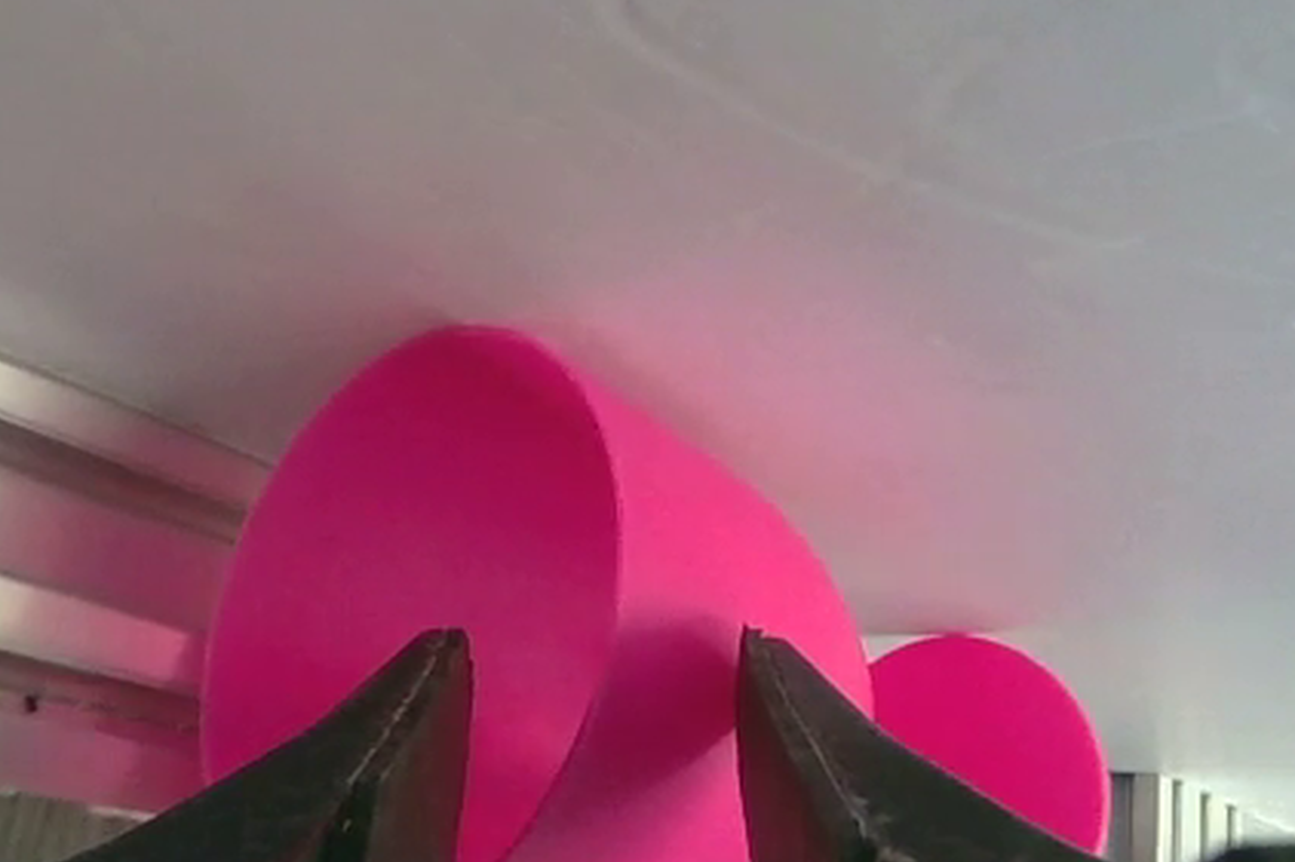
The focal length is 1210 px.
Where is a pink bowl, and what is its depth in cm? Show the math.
Pixel: (965, 700)
Endpoints: (891, 653), (1110, 790)
Span in pixels = √((1110 − 891)² + (790 − 653)²) = 258 px
Actual span ≈ 5.4 cm
Depth = focal length × actual span ÷ span in pixels = 1210 × 5.4 ÷ 258 = 25.3 cm
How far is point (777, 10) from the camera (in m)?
0.098
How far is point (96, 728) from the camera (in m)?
0.175
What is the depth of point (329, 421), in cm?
17.9
